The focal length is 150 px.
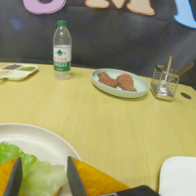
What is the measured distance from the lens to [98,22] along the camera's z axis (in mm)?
671

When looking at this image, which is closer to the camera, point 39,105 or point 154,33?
point 39,105

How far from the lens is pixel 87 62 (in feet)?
2.593

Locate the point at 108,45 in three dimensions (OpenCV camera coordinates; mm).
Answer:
(74, -311, 735)

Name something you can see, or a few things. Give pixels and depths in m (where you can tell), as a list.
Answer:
- round white plate (27, 136): 0.216 m
- water bottle (62, 51)
- round wooden table (98, 124): 0.315 m
- small white tray (183, 180)

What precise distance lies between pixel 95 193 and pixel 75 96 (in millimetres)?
352

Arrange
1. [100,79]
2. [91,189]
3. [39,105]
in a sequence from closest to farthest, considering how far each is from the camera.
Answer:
1. [91,189]
2. [39,105]
3. [100,79]

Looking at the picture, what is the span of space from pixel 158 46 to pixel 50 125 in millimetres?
722

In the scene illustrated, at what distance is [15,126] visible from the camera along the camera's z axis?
0.690 ft

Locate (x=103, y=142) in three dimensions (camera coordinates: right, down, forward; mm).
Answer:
(15, 95, 268)

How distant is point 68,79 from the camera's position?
526 mm

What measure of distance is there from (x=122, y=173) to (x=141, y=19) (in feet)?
2.498

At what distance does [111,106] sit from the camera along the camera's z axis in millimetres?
396

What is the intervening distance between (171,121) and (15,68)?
0.626m

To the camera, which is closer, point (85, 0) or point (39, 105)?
point (39, 105)

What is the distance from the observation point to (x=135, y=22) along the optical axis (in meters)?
0.655

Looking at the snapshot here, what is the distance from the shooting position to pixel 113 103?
412 millimetres

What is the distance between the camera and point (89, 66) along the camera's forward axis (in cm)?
80.0
